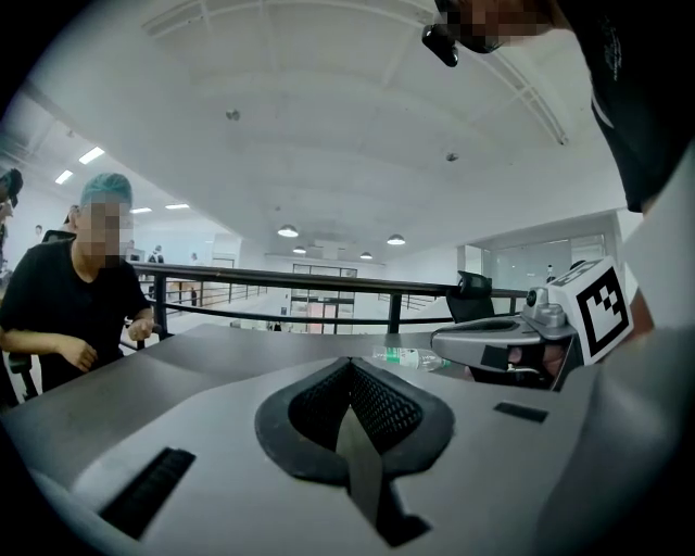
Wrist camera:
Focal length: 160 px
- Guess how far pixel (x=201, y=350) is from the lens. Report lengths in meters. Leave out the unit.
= 0.380
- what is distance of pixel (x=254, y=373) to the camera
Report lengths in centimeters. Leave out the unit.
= 34.4
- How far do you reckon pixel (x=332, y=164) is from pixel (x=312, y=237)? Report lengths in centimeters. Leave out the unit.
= 358.1
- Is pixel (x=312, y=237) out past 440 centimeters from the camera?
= yes
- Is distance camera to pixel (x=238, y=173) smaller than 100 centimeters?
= no
